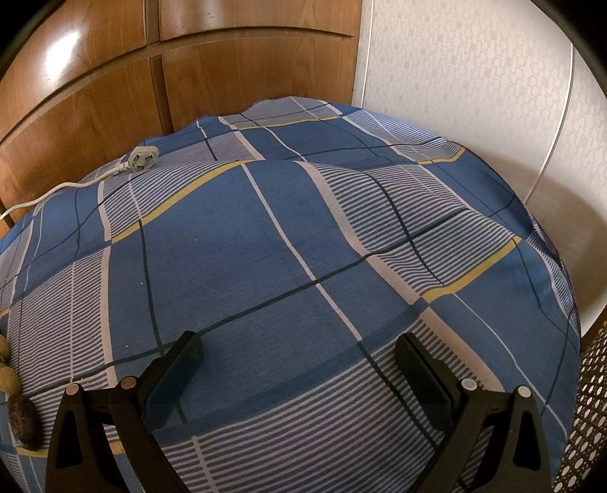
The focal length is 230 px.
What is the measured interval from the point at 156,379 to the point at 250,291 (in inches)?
2.73

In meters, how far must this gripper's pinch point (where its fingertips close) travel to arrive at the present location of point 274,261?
0.042

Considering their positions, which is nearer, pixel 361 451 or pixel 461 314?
pixel 361 451

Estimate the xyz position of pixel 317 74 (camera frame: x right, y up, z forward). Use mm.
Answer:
(35, 358, 332)

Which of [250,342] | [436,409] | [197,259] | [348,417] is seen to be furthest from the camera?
[197,259]

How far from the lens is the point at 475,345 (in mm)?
85

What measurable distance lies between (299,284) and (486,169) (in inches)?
12.08

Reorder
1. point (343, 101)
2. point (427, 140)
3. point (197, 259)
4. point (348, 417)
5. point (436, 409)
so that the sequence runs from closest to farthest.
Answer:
point (436, 409) → point (348, 417) → point (197, 259) → point (427, 140) → point (343, 101)

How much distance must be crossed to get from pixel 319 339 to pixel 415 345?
0.147ft

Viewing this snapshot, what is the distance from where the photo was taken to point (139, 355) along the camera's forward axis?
0.094m

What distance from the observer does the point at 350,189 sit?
14.7 cm

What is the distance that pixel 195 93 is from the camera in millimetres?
263

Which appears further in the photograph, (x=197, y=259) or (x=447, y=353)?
(x=197, y=259)

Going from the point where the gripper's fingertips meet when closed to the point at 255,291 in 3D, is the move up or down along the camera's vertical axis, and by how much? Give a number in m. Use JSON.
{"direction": "up", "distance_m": 0.022}

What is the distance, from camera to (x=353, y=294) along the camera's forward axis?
123mm

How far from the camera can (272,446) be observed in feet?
0.246

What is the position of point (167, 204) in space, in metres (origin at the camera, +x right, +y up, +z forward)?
(-0.099, 0.045, 0.152)

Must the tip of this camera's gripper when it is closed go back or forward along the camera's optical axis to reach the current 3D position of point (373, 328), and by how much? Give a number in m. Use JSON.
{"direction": "back", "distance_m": 0.021}

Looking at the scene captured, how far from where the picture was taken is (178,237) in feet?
0.475

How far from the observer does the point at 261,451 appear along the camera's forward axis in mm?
73

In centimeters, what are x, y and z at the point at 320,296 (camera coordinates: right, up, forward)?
(1.1, -1.7, 12.2)

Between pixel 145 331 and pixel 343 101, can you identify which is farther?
pixel 343 101

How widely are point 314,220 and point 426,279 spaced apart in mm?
80

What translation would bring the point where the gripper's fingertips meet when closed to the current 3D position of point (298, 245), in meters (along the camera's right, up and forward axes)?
(-0.001, 0.048, 0.015)

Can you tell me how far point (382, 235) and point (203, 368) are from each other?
0.131 metres

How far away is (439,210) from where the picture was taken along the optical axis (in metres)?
0.140

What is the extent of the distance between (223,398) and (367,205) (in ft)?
0.457
